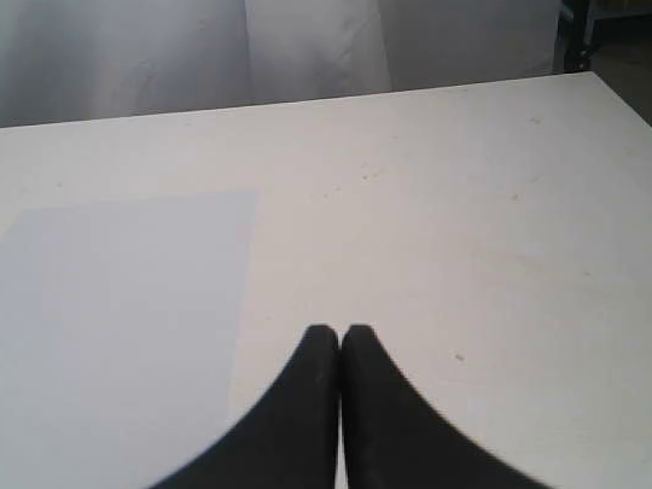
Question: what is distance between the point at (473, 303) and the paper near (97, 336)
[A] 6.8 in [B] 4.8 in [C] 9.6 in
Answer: [C] 9.6 in

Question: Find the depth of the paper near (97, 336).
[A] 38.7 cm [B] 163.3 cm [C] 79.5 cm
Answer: [A] 38.7 cm

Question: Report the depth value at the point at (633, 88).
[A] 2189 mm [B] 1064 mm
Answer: [A] 2189 mm

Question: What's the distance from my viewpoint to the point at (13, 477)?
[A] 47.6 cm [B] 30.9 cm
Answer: [B] 30.9 cm

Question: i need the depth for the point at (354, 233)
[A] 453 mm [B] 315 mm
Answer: [A] 453 mm

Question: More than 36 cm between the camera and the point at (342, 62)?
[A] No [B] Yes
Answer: [B] Yes

